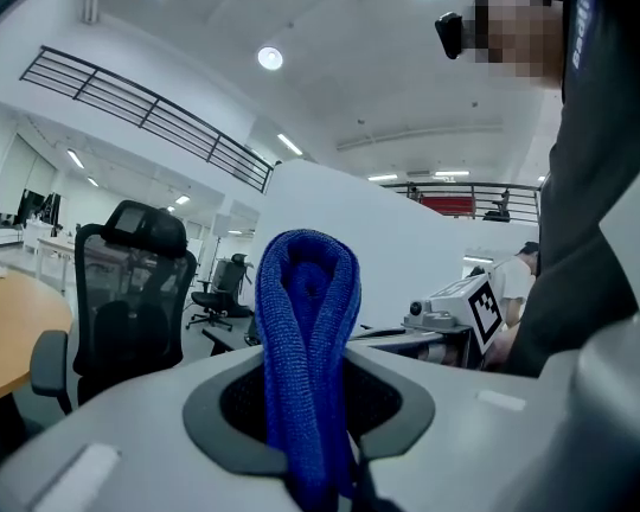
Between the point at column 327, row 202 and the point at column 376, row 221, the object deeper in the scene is the point at column 327, row 202.
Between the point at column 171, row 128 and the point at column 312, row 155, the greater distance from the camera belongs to the point at column 312, row 155.
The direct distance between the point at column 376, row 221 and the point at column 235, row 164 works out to 345 centimeters.
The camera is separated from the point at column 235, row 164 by 367 centimeters.
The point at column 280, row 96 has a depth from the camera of 392 centimeters.
